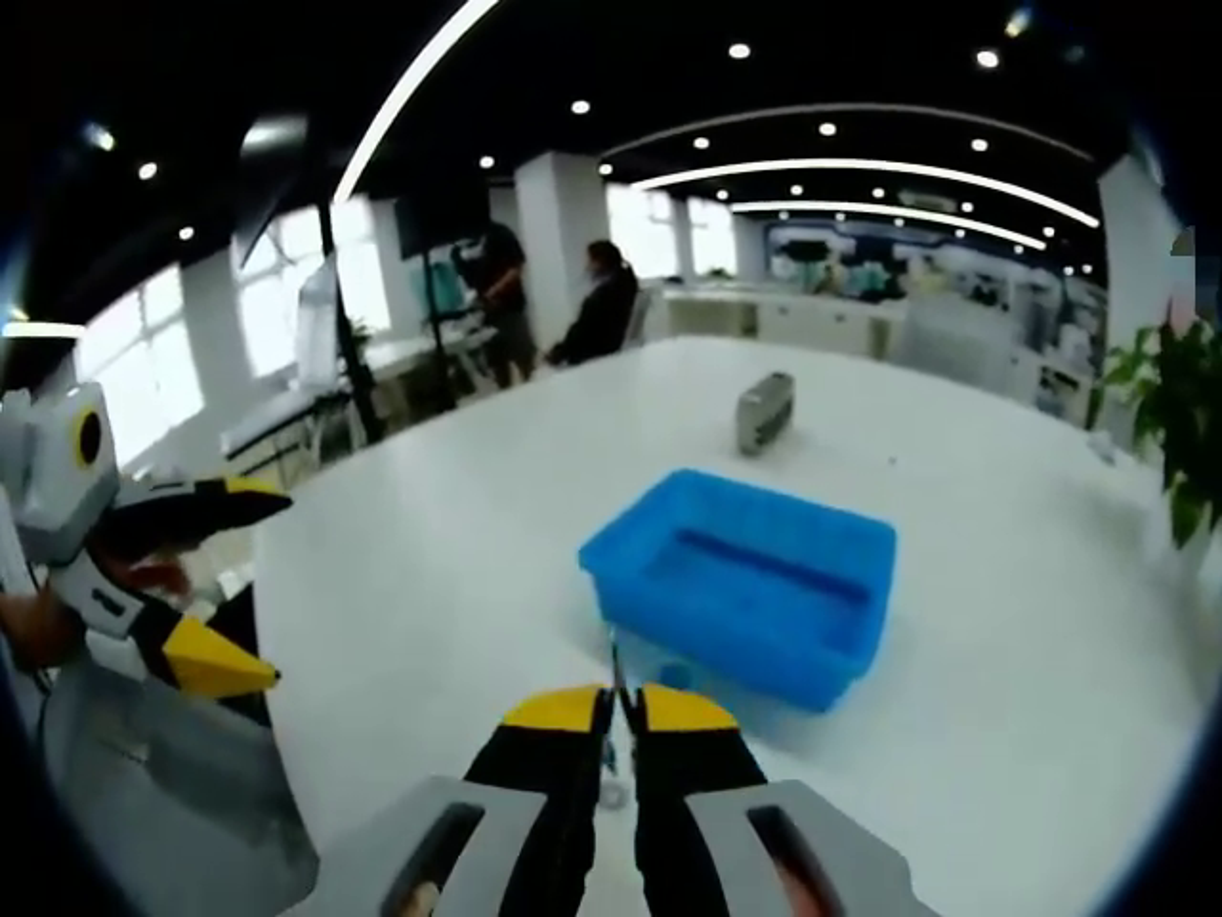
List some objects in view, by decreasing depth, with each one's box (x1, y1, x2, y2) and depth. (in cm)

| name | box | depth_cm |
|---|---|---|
| computer monitor | [781, 239, 829, 264] | 394.8 |
| computer monitor | [855, 235, 895, 264] | 354.2 |
| computer monitor | [393, 166, 491, 260] | 129.1 |
| gray box | [735, 373, 794, 455] | 41.0 |
| blue plastic bin | [579, 470, 897, 711] | 25.3 |

